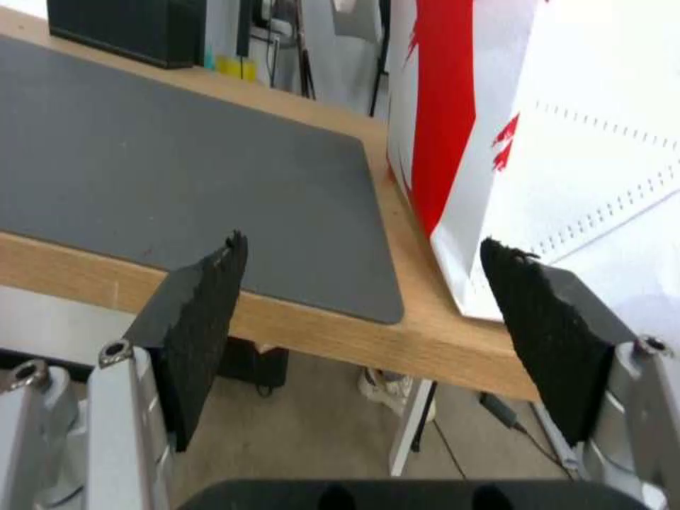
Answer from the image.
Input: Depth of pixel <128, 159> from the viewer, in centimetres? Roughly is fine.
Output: Approximately 26 centimetres.
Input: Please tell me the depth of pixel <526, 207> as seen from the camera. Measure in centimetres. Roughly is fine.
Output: Approximately 18 centimetres.
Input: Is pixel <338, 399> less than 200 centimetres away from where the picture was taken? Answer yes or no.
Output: Yes.
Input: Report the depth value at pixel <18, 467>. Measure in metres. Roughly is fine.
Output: Approximately 0.06 metres.
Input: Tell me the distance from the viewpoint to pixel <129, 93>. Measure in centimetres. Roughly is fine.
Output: Approximately 42 centimetres.
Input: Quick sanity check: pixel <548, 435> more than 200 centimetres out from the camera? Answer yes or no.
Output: No.
